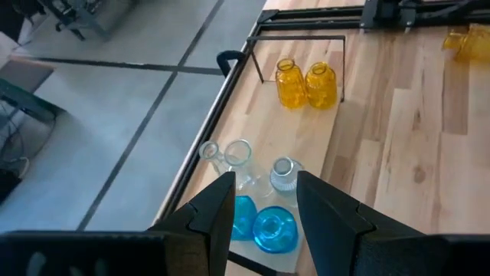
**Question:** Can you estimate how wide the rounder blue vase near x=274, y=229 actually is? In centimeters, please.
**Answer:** 6.5

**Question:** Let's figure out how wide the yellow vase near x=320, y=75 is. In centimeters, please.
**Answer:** 5.6

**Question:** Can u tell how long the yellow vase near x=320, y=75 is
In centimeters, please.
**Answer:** 9.8

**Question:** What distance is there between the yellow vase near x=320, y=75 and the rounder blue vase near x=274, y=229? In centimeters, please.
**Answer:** 29.3

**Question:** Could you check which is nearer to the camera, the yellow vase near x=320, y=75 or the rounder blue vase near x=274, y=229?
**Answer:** rounder blue vase

